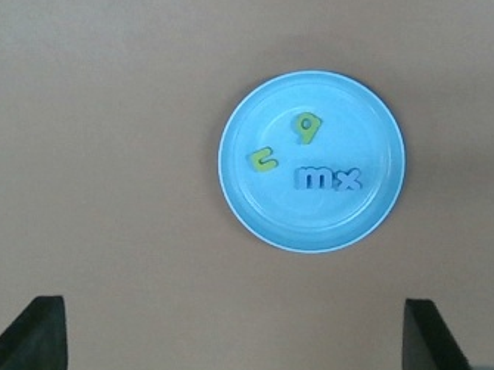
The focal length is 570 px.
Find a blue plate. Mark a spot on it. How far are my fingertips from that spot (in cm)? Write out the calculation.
Where the fingertips would meet: pixel (234, 331), depth ≈ 16.4 cm
Blue plate: pixel (313, 154), depth ≈ 63.3 cm
Forward = object depth − fingertip depth = 63.3 − 16.4 = 46.9 cm
Right of the fingertips ≈ 5.8 cm
Down from the fingertips ≈ -2.0 cm
Total distance = √(forward² + right² + down²) = √(46.9² + 5.8² + (-2.0)²) = 47.3 cm
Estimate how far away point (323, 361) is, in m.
0.670
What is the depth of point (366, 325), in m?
0.663
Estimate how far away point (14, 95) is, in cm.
63.5
